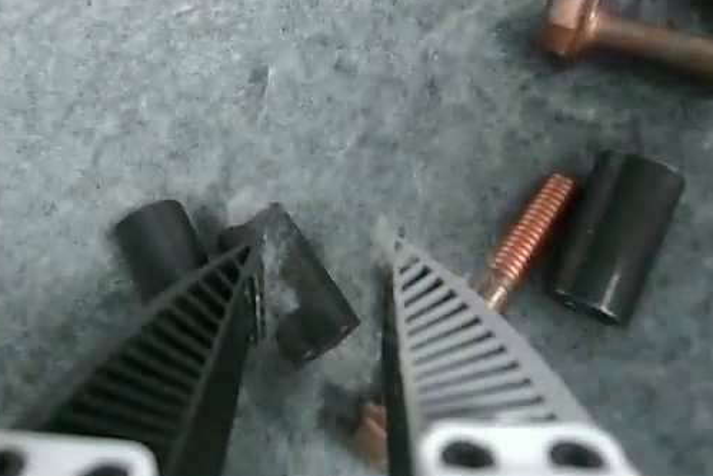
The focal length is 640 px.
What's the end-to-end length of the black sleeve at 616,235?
0.034 m
